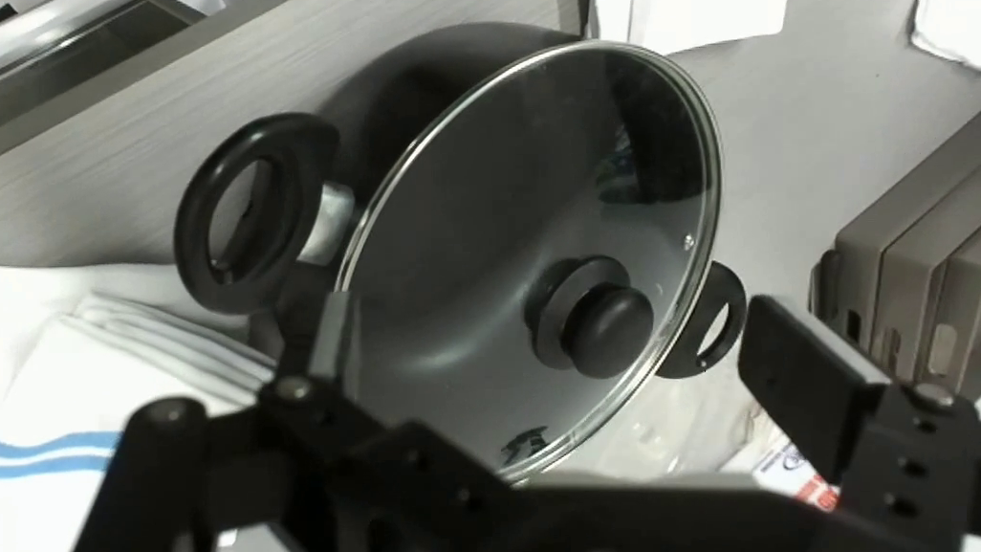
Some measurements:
What's the biggest dimension of the handle at pixel (286, 141) in centimeters? Reply in plain English. 8.0 centimetres or so.
Camera distance of the handle at pixel (286, 141) in centimeters? Reply in plain English. 25.0 centimetres from the camera.
